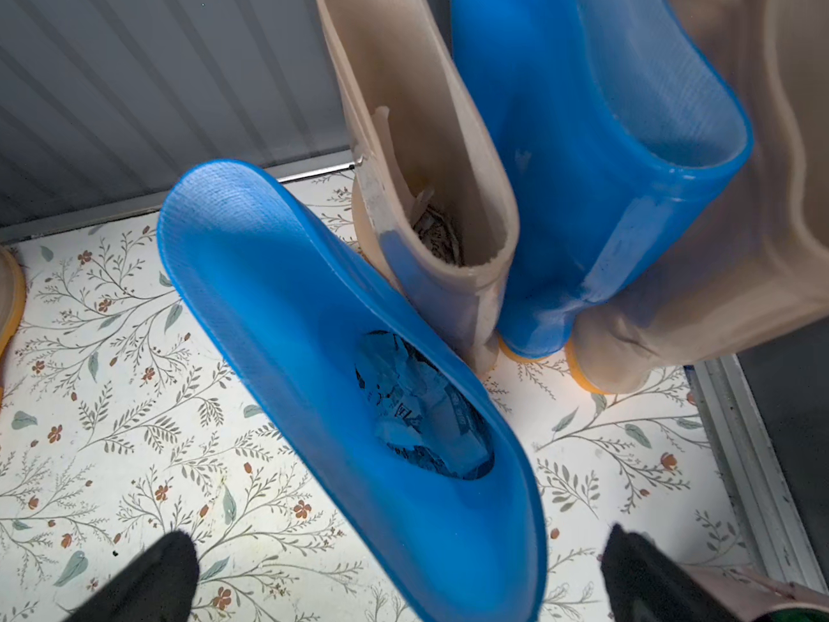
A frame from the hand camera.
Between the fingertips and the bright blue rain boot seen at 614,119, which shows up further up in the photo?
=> The bright blue rain boot seen at 614,119.
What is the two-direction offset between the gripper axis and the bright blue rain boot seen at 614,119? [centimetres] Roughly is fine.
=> Right by 7 cm, up by 8 cm.
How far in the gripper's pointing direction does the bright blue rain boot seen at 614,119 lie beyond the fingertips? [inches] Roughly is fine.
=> Approx. 3 in.
